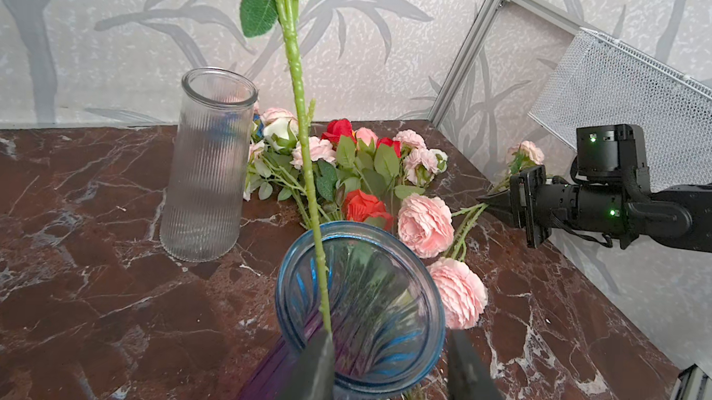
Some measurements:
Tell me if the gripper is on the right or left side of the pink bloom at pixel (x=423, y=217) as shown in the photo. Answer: left
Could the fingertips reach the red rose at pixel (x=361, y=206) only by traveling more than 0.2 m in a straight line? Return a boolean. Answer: true
